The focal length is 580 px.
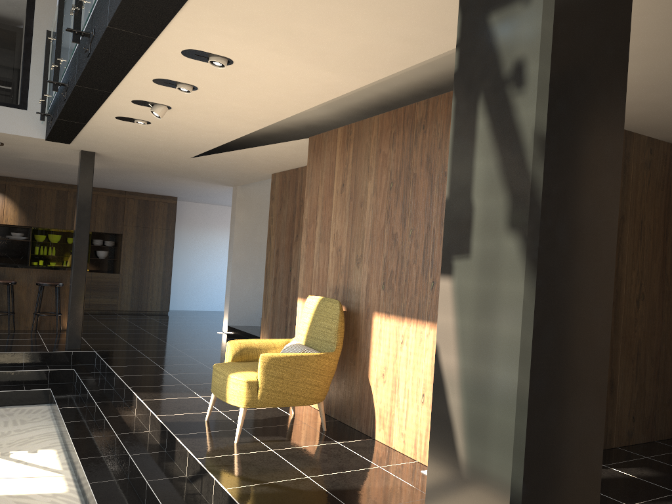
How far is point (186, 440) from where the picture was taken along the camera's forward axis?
14.3 feet

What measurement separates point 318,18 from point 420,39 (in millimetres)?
605

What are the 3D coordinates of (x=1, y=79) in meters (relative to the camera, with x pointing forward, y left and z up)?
(26.33, 15.13, 8.15)

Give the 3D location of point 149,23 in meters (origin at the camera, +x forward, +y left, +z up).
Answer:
(3.29, 1.05, 1.34)

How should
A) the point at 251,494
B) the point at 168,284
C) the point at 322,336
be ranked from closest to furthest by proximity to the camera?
the point at 251,494 → the point at 322,336 → the point at 168,284

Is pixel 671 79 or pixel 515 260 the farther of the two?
pixel 671 79

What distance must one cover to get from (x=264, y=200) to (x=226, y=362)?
20.4ft

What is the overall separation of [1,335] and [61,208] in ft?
13.7

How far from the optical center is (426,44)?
11.0ft

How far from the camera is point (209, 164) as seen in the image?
27.2ft

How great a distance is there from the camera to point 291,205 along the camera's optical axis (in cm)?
816

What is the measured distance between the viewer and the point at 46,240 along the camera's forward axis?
1241cm

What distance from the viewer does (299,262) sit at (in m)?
7.82

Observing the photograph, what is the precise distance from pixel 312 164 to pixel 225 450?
9.80 ft

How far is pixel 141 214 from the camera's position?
12990 mm

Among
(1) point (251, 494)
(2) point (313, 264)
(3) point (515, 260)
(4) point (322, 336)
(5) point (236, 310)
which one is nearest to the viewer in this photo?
(3) point (515, 260)

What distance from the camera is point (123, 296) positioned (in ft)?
42.2

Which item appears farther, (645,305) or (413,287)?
(645,305)

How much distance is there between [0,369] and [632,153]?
7.38 meters

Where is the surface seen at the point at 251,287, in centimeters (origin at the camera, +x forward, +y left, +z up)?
(1072, 157, -51)

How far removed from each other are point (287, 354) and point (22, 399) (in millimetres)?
4243

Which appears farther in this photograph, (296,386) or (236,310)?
(236,310)

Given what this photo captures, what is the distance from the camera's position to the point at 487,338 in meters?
0.78
